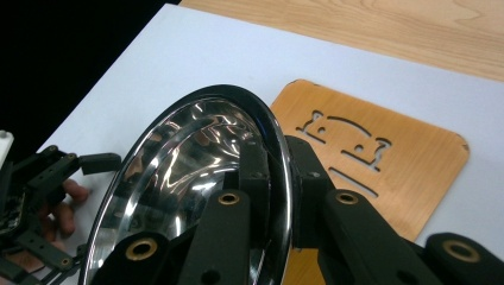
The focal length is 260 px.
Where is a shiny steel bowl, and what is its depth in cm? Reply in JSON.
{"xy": [182, 156], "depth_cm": 17.8}
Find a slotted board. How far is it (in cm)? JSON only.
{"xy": [392, 157], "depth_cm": 16.6}
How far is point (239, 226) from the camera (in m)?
0.06
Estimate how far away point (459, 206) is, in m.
0.14
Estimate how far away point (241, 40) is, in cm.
29.8
